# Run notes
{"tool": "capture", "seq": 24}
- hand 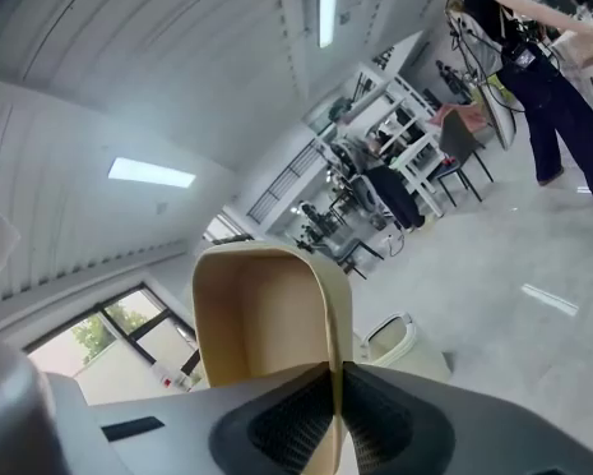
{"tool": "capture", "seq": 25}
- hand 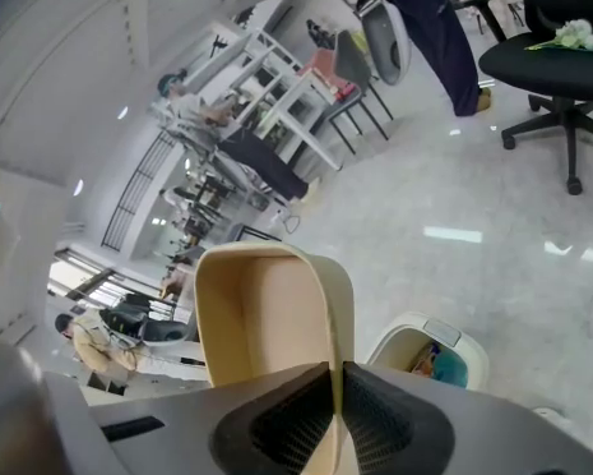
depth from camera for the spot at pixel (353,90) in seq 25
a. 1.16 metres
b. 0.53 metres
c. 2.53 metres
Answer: a. 1.16 metres
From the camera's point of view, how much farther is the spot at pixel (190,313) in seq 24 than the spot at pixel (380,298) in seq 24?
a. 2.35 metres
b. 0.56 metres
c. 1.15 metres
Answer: c. 1.15 metres
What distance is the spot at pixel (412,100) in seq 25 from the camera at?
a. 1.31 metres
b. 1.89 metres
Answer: a. 1.31 metres
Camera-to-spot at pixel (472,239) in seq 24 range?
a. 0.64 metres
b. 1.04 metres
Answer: b. 1.04 metres
